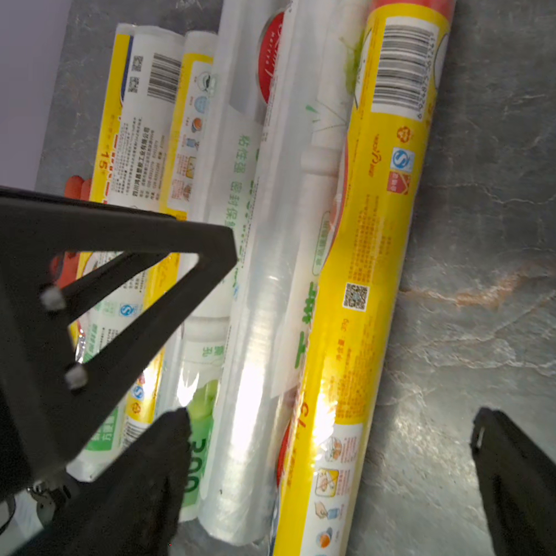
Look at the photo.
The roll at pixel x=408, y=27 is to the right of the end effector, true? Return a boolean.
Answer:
true
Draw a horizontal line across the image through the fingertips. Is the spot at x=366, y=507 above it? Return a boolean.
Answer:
false
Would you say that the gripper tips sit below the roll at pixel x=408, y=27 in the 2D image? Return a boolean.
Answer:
true
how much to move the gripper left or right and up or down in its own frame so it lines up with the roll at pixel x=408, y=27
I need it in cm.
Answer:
right by 3.4 cm, up by 8.9 cm
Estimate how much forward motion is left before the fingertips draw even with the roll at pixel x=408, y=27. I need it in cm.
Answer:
approx. 11.8 cm
